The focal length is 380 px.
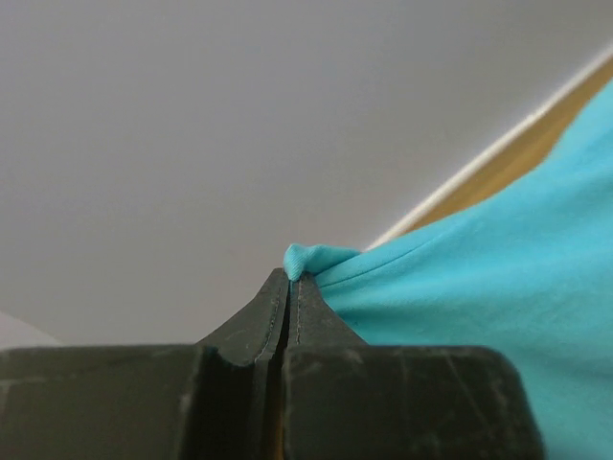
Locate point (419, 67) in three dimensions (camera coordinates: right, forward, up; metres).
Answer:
(0.130, 0.439, 0.198)

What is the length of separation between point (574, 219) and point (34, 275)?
50.3 cm

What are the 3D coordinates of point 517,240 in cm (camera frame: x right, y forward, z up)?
(9.4, 16.7, -0.2)

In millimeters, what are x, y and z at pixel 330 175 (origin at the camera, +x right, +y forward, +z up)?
(27, 465, 74)

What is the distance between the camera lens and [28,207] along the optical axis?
15.38 inches

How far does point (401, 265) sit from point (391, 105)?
0.33m

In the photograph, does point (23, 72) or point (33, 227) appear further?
point (33, 227)

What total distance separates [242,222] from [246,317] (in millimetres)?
373

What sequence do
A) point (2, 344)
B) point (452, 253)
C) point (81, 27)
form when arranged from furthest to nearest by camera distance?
point (2, 344)
point (81, 27)
point (452, 253)

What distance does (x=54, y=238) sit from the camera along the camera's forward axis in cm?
41.0

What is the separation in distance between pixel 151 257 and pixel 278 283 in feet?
1.22

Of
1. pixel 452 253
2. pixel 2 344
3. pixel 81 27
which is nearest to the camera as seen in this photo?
pixel 452 253

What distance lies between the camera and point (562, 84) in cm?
49.6

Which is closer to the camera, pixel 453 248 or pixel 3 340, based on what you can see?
pixel 453 248

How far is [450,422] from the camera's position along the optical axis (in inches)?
1.17

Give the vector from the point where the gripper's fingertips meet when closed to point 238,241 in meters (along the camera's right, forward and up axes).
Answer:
(-0.082, 0.319, 0.008)

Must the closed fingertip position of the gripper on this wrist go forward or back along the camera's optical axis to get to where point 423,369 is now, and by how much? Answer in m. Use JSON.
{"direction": "back", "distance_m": 0.117}

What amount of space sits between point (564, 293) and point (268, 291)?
12.4cm

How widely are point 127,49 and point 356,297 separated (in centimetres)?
34.0

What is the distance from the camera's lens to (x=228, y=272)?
0.48 meters

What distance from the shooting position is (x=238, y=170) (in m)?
0.43

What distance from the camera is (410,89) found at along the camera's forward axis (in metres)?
0.45

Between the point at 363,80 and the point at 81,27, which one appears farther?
the point at 363,80

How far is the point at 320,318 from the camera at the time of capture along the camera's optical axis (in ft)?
0.30

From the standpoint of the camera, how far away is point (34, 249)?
410 mm

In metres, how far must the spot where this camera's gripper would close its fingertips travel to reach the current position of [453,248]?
0.08

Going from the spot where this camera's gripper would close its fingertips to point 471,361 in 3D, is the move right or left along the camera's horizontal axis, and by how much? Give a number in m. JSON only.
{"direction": "right", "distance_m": 0.020}
